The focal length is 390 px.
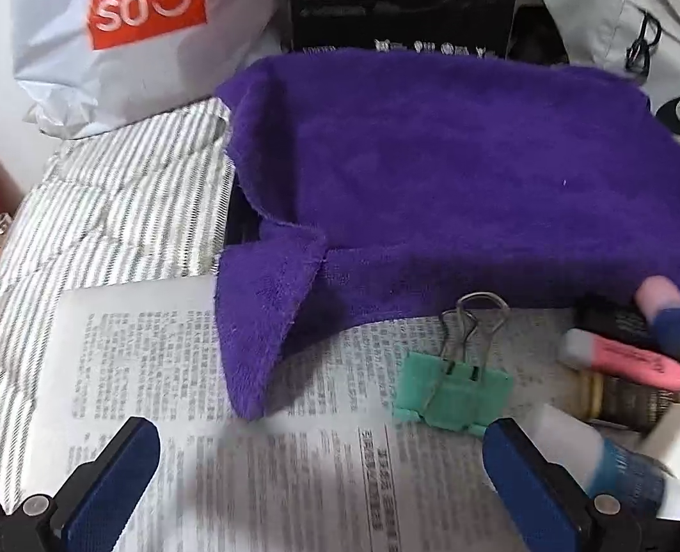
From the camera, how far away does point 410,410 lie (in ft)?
0.447

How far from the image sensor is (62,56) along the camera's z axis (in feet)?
0.694

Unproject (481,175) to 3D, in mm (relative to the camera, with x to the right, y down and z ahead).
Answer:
(84, -61, 219)

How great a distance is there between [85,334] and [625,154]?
0.387m

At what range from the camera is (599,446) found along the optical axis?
0.321 feet

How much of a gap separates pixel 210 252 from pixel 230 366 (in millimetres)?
79

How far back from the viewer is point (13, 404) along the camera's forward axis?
0.138 metres

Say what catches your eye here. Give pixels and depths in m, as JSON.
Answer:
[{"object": "green binder clip", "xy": [451, 387], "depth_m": 0.133}, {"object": "Miniso bag", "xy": [125, 0], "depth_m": 0.187}]

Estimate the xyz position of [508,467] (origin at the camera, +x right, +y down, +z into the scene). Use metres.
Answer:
(0.046, 0.050, 0.089)

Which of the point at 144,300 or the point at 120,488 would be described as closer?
the point at 120,488

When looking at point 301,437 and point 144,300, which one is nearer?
point 301,437

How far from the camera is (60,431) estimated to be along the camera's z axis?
13.0cm

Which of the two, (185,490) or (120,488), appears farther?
(185,490)

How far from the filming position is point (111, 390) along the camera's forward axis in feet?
0.470

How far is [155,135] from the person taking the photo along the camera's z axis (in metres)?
0.270

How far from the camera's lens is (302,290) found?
0.131 m

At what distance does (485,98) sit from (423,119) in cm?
6.6

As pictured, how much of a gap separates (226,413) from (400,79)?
0.256m
